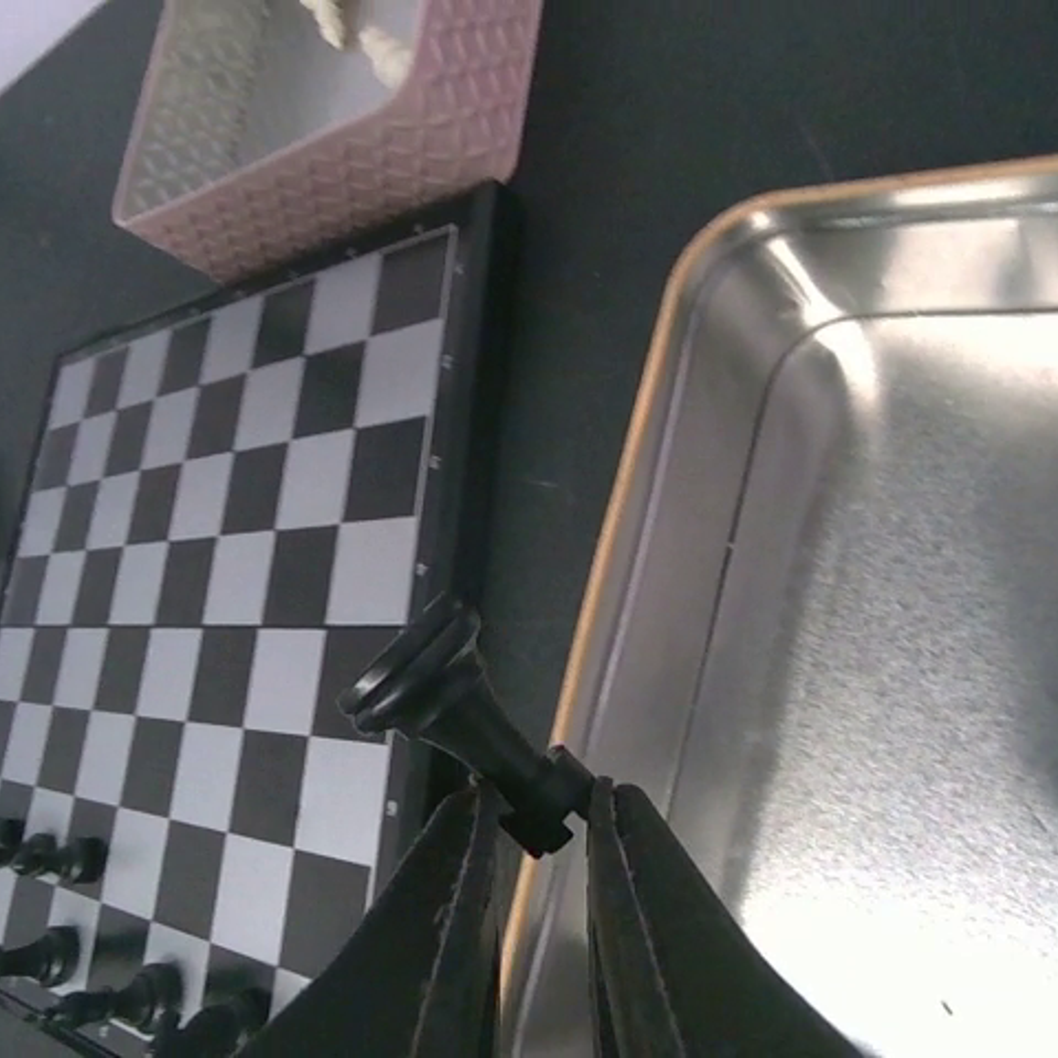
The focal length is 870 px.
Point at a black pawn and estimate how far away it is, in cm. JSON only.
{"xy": [76, 860], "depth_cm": 29.8}
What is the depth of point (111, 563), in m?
0.345
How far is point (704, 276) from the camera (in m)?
0.166
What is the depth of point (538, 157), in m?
0.279
